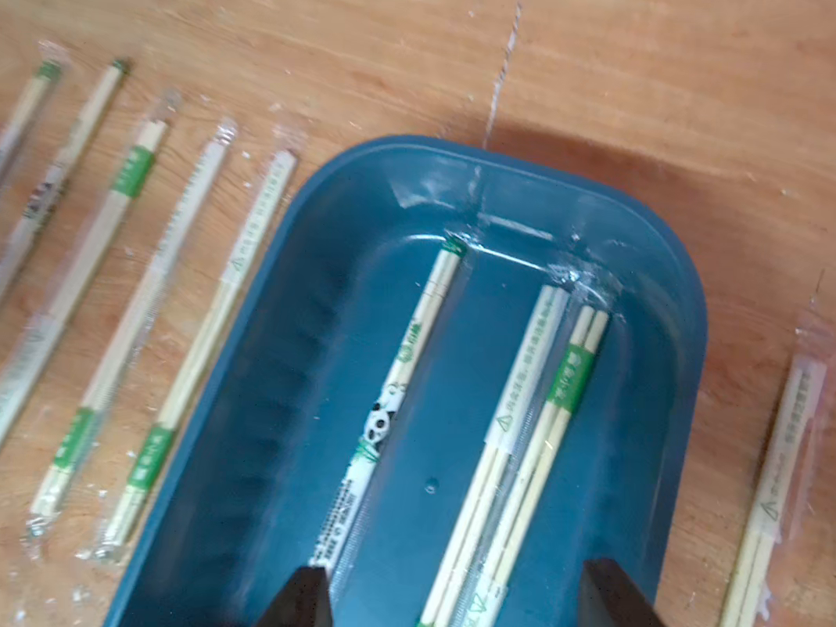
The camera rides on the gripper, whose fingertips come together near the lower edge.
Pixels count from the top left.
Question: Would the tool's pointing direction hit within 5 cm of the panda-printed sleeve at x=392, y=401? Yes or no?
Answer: no

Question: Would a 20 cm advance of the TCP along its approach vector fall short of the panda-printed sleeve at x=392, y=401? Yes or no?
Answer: no

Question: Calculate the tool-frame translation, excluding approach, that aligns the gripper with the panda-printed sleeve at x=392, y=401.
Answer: left 3.0 cm, down 6.3 cm

